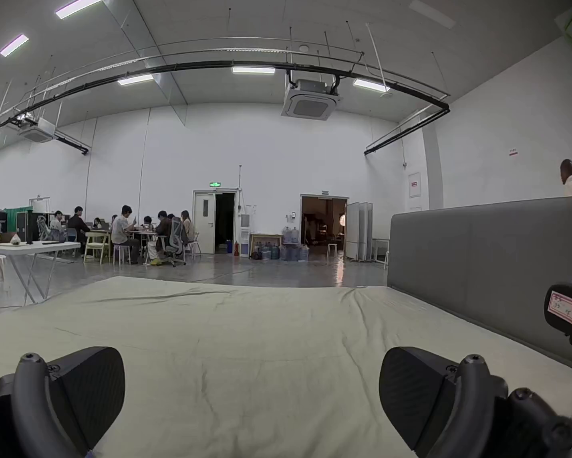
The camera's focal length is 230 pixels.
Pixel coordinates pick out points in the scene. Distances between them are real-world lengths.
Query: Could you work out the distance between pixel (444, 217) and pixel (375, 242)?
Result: around 641.7 centimetres
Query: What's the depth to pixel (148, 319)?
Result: around 71.5 centimetres
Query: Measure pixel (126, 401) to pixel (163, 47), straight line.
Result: around 647.3 centimetres
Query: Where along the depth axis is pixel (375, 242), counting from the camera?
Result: around 705.2 centimetres
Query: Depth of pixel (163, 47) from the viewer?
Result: around 383.6 centimetres
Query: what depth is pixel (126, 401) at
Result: around 29.4 centimetres
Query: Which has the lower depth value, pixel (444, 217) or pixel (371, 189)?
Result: pixel (444, 217)
